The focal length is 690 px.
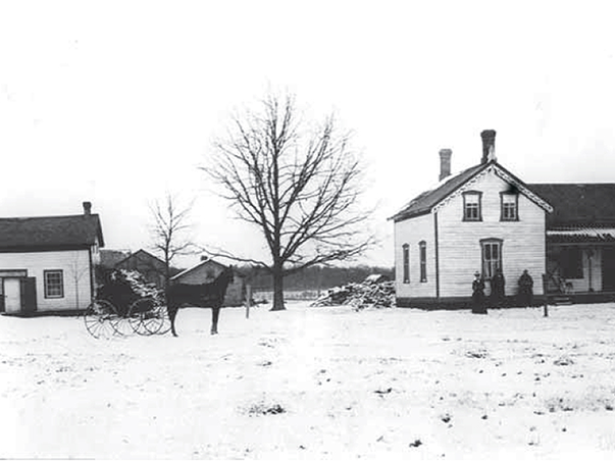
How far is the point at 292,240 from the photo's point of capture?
3448 cm

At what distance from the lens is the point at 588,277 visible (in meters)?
32.1

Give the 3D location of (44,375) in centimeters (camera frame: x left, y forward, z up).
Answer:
(445, 1175, -246)

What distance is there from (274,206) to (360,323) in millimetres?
12361

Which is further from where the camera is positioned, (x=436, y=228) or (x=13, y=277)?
(x=13, y=277)

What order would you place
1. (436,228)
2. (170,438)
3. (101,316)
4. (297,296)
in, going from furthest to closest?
(297,296)
(436,228)
(101,316)
(170,438)

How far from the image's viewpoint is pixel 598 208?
1320 inches

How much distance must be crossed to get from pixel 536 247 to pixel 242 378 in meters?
21.9

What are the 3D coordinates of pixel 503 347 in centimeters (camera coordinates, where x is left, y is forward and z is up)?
(-416, 1463, -248)

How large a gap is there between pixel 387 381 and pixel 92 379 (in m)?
4.73

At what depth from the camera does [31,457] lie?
23.8 feet

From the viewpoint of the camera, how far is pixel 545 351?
13815 millimetres

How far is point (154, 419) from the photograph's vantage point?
8.51 m

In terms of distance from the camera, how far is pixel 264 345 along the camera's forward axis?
15582mm

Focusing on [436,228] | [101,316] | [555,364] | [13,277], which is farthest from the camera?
[13,277]

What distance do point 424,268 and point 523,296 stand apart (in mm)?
4295

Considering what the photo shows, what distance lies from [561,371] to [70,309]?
2822 centimetres

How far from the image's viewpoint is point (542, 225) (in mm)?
29919

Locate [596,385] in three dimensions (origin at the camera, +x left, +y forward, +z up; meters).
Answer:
(-4.21, 10.04, -2.25)

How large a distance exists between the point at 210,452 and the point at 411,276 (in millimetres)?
25210

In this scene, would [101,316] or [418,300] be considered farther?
[418,300]

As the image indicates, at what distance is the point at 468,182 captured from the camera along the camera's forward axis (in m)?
29.0

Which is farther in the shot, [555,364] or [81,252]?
[81,252]
